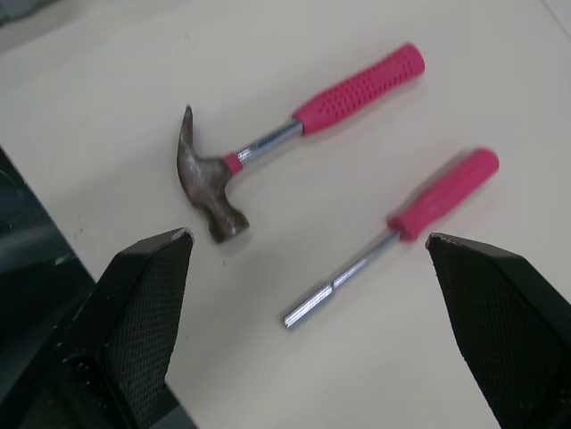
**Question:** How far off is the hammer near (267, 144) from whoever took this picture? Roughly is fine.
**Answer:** 19 centimeters

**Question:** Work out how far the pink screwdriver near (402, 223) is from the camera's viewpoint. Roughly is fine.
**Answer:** 20 centimeters

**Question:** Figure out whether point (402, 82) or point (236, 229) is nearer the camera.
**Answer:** point (236, 229)

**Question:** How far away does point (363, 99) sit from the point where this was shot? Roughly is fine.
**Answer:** 21 centimeters

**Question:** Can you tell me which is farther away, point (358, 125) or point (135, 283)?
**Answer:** point (358, 125)

